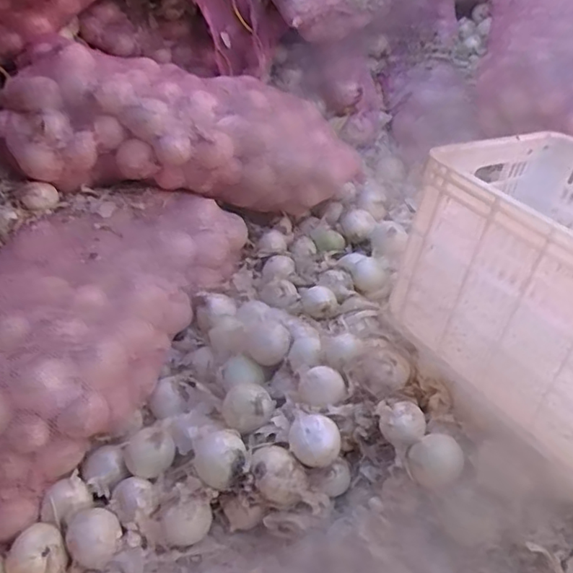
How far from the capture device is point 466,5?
175.0 centimetres

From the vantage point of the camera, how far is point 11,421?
0.847 metres

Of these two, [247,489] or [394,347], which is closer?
[247,489]

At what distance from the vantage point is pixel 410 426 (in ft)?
2.786

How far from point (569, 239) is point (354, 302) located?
54.9 cm

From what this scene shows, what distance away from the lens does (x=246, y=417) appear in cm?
93.9

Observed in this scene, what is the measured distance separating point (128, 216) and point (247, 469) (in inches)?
22.08

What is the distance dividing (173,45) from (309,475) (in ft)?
3.813

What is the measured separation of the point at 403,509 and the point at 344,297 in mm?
447

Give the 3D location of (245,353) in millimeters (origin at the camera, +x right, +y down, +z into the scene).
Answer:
(-73, 118, 1014)

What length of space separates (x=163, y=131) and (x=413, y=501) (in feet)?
2.664

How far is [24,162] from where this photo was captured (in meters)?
1.120

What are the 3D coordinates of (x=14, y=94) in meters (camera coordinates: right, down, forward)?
(-0.522, -0.367, 1.101)

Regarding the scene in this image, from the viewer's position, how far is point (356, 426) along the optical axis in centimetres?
90.2

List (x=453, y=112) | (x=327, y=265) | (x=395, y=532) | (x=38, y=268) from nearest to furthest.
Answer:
(x=395, y=532)
(x=38, y=268)
(x=327, y=265)
(x=453, y=112)

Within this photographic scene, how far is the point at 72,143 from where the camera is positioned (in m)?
1.100

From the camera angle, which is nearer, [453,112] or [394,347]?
[394,347]

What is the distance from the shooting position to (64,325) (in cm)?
90.6

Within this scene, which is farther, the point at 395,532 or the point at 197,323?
the point at 197,323

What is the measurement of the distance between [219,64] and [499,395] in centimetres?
119.5

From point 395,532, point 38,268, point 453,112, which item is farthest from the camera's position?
point 453,112

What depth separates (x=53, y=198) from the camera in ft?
3.656

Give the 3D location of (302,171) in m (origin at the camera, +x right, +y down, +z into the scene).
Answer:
(0.037, -0.259, 1.290)
